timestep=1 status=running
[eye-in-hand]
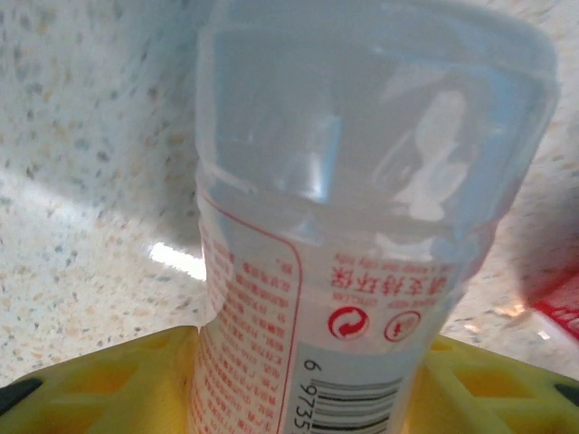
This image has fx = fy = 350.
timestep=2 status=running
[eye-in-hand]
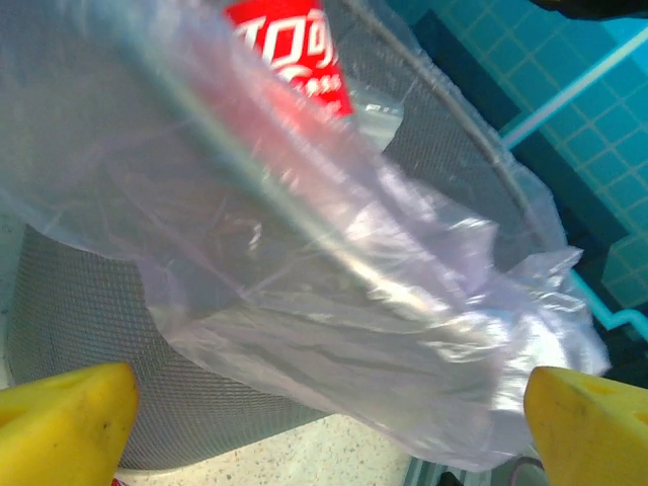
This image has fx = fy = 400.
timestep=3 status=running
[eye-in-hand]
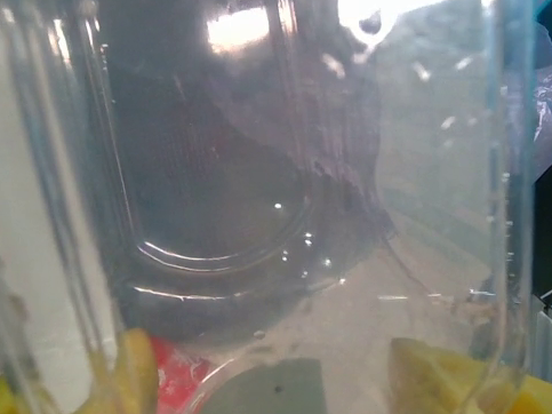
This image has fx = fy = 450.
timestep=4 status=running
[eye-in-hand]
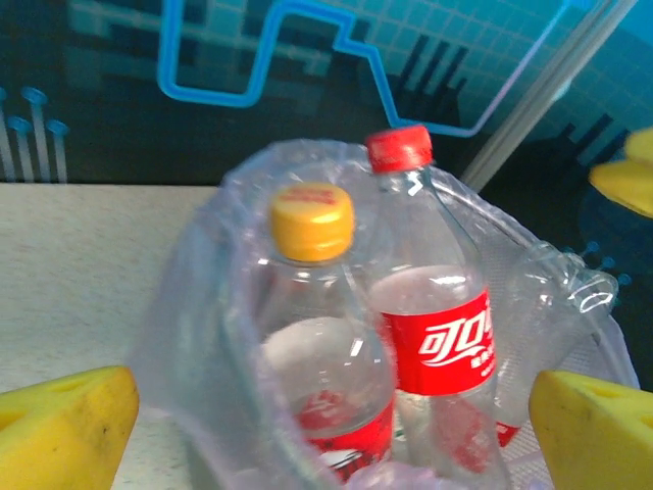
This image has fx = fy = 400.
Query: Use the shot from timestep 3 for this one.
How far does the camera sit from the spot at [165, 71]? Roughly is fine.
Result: 194 mm
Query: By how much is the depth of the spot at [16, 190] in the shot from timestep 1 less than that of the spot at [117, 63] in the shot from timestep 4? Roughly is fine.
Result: 347 mm
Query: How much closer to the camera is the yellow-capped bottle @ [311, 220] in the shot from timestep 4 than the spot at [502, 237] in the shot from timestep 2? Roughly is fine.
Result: 109 mm
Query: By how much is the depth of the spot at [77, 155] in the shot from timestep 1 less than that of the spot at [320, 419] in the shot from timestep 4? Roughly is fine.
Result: 58 mm
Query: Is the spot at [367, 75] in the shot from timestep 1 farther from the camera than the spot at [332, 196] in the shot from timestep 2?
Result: yes
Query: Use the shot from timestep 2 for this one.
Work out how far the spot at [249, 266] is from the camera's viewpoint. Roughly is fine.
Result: 81 mm
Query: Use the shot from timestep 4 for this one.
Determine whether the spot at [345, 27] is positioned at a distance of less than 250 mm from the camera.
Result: no
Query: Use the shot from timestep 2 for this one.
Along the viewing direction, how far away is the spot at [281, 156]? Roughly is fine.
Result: 74 mm
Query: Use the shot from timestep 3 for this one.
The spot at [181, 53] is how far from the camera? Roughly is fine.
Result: 191 mm
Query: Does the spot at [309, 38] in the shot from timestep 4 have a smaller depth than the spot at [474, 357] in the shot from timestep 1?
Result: no
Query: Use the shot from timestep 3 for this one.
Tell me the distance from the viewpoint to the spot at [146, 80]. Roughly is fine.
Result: 196 mm
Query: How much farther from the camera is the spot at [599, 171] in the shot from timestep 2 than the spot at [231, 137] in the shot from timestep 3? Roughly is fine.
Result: 273 mm
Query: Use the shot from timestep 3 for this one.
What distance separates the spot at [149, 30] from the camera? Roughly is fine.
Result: 190 mm
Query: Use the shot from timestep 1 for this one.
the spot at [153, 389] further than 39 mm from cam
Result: yes
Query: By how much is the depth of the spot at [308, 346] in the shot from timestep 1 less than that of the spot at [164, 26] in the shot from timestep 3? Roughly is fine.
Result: 127 mm
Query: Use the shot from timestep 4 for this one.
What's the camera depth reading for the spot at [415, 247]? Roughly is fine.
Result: 191 mm
